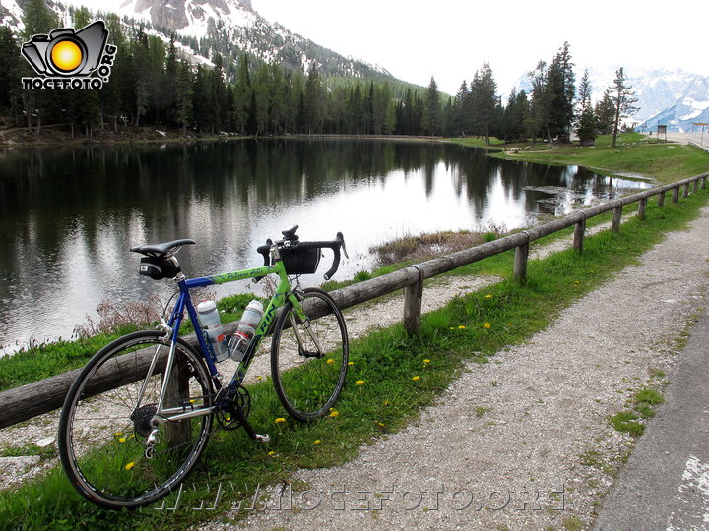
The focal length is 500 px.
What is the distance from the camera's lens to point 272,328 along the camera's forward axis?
3965 millimetres

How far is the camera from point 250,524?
10.2 feet

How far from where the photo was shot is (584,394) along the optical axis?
499 centimetres

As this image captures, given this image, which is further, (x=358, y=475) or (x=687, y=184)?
(x=687, y=184)

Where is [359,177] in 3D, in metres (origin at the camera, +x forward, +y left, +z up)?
(47.50, -0.52, 8.40)

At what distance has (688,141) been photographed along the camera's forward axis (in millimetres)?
64062

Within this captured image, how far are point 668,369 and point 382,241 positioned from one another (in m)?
16.7

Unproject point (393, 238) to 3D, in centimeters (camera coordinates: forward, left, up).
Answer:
(2241, -175, 122)

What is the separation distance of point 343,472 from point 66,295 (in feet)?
45.8

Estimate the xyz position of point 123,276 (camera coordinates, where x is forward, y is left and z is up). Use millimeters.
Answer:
(16672, 7721, -379)

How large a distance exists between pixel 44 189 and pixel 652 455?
37409mm

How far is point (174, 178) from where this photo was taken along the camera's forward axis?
41.6 metres

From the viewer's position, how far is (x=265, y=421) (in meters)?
4.19

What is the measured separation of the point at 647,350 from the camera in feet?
20.1

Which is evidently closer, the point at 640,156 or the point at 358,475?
the point at 358,475

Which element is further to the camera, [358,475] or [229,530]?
[358,475]

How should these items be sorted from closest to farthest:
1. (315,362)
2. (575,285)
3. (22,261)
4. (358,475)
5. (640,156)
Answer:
(358,475) → (315,362) → (575,285) → (22,261) → (640,156)

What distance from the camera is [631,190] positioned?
37.4 metres

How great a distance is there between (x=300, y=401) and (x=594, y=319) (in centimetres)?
496

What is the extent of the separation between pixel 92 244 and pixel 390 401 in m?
19.4

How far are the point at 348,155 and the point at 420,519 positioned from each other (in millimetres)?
73803

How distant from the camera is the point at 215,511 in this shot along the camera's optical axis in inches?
125

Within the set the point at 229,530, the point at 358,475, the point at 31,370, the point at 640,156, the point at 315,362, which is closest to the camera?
the point at 229,530
